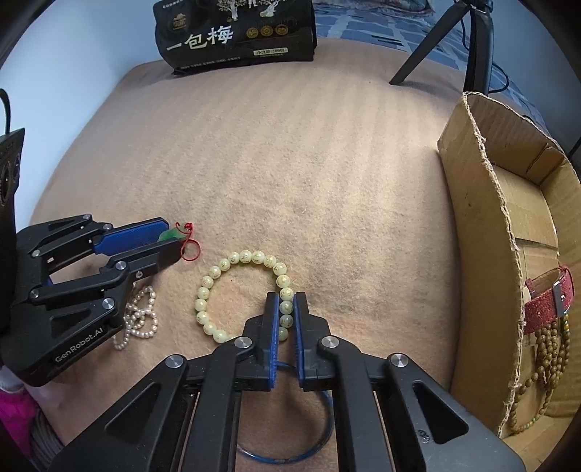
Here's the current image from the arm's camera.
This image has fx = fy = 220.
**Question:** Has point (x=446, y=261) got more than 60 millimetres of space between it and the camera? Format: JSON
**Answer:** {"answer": true}

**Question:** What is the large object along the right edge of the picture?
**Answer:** It is an open cardboard box.

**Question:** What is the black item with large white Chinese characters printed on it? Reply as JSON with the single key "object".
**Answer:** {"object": "packet"}

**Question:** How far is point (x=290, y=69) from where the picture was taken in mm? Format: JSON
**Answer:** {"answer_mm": 220}

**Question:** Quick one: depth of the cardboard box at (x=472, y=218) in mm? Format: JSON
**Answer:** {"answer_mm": 93}

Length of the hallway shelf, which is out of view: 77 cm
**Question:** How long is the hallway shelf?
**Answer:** The hallway shelf is 77 cm long.

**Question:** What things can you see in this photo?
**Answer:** I can see black gripper jaws, beaded bracelets, a dark blue ring-shaped band, an open cardboard box, a black packet and part of a black stand on a brown surface.

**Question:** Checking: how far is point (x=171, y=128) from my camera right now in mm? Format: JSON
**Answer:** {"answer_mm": 202}

